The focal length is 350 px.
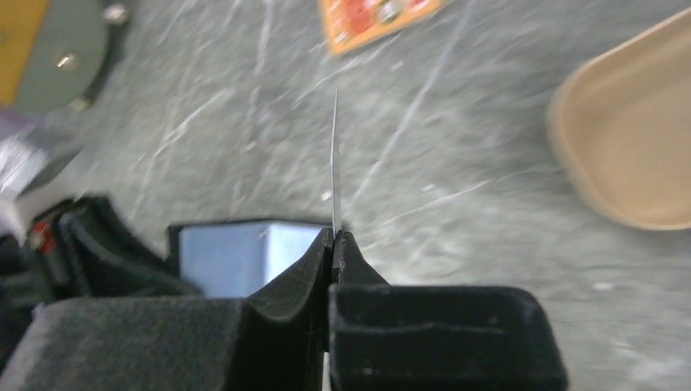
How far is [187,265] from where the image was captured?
1.008ft

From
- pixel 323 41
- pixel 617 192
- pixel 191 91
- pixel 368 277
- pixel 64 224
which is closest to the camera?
pixel 368 277

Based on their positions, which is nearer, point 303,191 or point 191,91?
point 303,191

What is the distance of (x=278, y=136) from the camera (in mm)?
365

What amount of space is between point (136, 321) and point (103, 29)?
23.87 inches

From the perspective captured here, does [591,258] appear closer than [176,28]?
Yes

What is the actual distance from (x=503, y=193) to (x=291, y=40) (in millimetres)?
256

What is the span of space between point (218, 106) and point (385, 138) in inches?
8.62

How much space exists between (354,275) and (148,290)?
26.6 cm

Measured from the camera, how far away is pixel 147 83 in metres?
0.483

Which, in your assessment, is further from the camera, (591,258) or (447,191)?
(447,191)

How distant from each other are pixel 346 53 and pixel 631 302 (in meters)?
0.290

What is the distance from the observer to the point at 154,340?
0.101ft

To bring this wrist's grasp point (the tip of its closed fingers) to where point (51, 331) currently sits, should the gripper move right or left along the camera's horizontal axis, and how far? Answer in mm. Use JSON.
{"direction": "left", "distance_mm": 21}

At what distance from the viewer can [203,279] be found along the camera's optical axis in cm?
31.3

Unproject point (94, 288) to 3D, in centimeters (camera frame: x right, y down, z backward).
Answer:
(-20.1, 7.4, -27.3)

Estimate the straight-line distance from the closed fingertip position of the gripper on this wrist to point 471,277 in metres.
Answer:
0.159

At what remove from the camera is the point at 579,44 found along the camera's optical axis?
0.238 metres

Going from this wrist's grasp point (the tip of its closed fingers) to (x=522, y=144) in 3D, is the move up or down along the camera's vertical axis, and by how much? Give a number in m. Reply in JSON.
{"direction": "up", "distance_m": 0.054}

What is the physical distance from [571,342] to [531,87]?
178 mm

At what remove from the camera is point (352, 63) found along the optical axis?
324 millimetres

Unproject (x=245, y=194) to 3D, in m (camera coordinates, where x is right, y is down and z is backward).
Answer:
(-0.116, 0.001, -0.385)

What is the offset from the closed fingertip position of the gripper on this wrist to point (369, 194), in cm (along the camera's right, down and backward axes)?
(2.1, -1.8, -16.3)

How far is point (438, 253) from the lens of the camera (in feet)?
0.920

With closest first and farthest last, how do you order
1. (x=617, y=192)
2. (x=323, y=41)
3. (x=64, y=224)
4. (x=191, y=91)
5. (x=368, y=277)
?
1. (x=368, y=277)
2. (x=617, y=192)
3. (x=64, y=224)
4. (x=323, y=41)
5. (x=191, y=91)

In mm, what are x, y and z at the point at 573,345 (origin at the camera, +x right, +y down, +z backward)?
(148, 102, -234)

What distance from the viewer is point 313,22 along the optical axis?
1.140 feet
